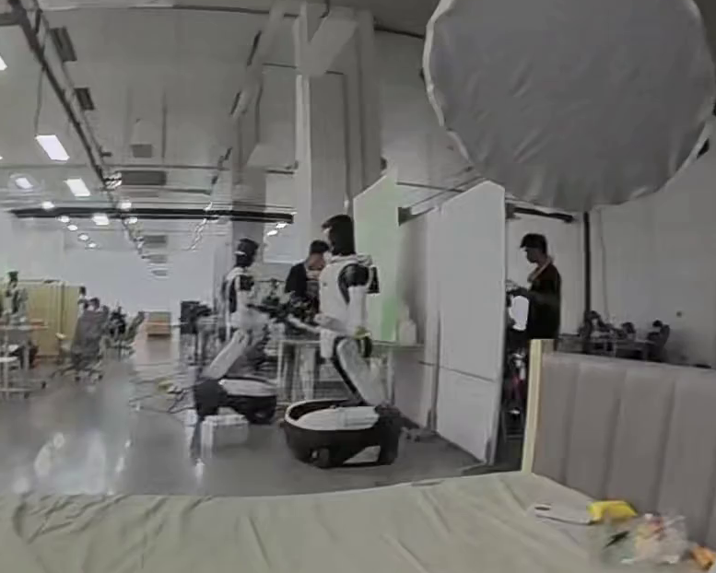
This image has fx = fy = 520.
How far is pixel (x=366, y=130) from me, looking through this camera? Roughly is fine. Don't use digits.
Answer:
six hundred seventy-four centimetres
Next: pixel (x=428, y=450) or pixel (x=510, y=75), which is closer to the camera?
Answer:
pixel (x=510, y=75)
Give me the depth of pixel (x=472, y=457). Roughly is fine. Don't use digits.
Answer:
three hundred thirty-nine centimetres
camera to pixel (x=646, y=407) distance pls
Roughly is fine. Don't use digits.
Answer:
one hundred eleven centimetres
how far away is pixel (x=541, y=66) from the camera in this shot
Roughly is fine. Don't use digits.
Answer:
one hundred thirty-six centimetres
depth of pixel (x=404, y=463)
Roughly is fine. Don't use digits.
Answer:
three hundred twenty-one centimetres
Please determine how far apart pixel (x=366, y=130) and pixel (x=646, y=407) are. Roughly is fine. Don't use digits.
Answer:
six hundred eight centimetres
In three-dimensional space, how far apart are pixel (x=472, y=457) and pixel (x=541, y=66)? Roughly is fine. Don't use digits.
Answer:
two hundred sixty-six centimetres
